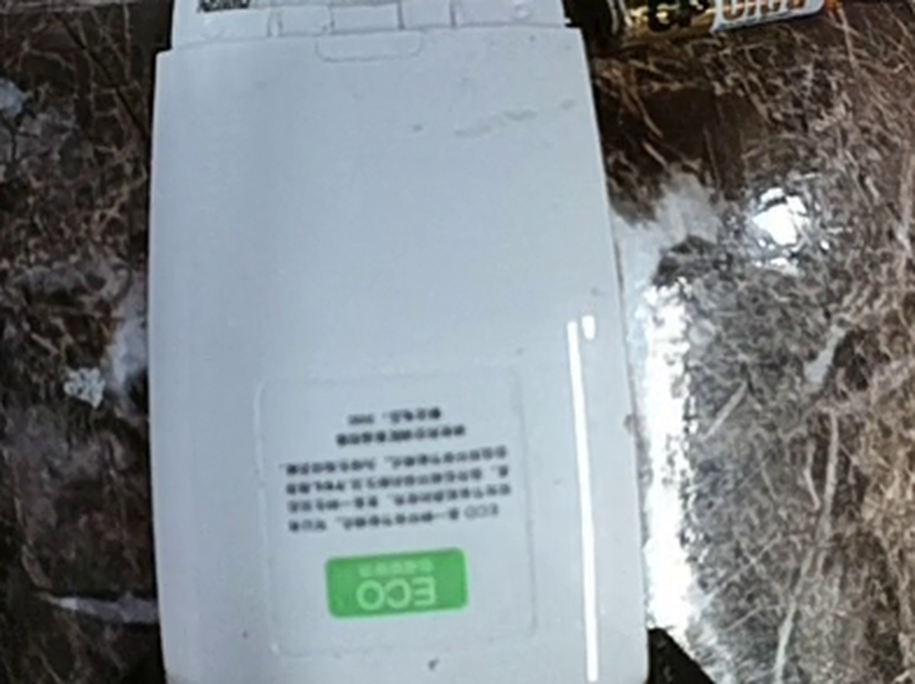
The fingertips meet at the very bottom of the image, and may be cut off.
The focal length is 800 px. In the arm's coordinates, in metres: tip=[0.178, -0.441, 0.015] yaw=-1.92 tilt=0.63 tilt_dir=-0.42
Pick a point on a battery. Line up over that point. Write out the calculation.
Battery: at (650, 8)
Where the gripper would land: (413, 677)
Error right in the image ≈ 0.036 m
Error up in the image ≈ 0.090 m
Image right, in the arm's axes = (cos(yaw), sin(yaw)) = (cos(-1.92), sin(-1.92)) = (-0.342, -0.940)
Image up, in the arm's axes = (-sin(yaw), cos(yaw)) = (0.940, -0.342)
Move = error right × image right + error up × image up = 0.036 × (-0.342, -0.940) + 0.090 × (0.940, -0.342) = (0.072, -0.065) m
New position = tip + move = (0.178, -0.441) + (0.072, -0.065) = (0.250, -0.506) m
Length of the move = √(0.072² + (-0.065)²) = 0.097 m
Already lined up (within 0.02 m)? 0.097 ≥ 0.02, so no
